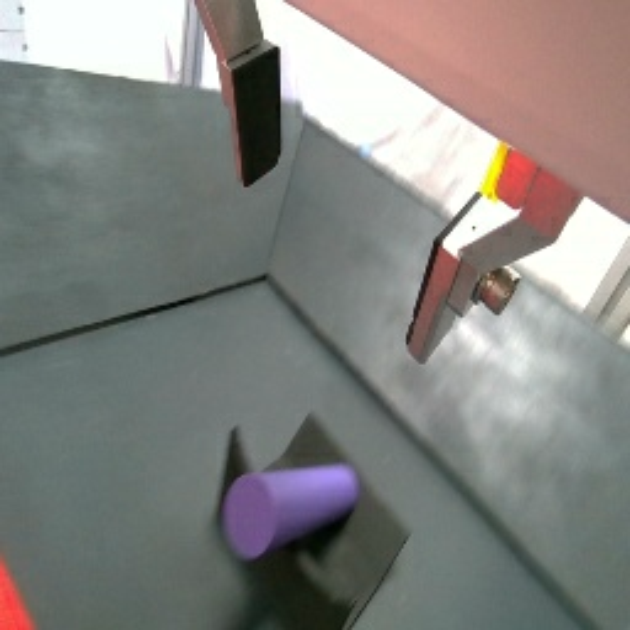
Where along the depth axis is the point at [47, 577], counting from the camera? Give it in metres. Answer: 0.25 meters
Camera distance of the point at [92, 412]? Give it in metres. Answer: 0.34 meters
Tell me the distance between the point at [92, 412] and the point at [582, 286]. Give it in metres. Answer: 0.59 meters
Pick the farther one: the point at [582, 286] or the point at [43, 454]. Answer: the point at [582, 286]
